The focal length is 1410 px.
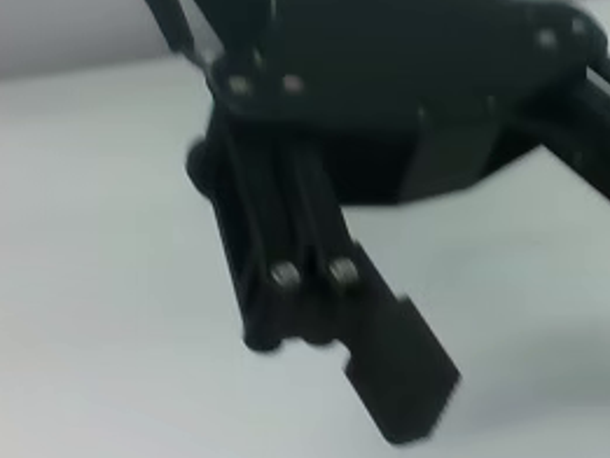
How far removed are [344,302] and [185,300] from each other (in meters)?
0.24

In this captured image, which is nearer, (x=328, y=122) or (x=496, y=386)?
(x=328, y=122)

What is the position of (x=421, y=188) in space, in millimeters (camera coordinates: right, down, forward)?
(24, -9, 295)

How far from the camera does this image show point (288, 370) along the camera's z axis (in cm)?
44.8

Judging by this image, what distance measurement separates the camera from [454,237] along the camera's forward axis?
50.9 centimetres

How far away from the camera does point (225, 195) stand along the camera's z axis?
10.94 inches

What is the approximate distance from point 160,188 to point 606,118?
30.3 cm

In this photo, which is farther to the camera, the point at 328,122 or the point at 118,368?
the point at 118,368

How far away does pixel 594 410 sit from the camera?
1.343 ft

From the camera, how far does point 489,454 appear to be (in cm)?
39.8

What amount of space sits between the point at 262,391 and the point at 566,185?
0.16 metres

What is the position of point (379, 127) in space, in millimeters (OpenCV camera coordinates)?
(14, -20, 273)

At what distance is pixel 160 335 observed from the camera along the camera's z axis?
1.570 feet

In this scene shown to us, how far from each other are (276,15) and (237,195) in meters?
0.04

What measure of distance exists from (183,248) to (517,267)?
126 millimetres

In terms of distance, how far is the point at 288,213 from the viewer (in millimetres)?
267

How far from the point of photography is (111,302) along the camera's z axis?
19.74 inches

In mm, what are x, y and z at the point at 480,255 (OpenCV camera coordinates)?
(62, 10, 495)

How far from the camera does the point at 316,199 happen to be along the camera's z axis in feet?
0.87

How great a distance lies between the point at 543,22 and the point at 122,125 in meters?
0.37

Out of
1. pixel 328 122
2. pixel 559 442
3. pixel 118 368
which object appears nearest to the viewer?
pixel 328 122

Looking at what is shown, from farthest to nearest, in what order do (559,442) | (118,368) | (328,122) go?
(118,368) → (559,442) → (328,122)
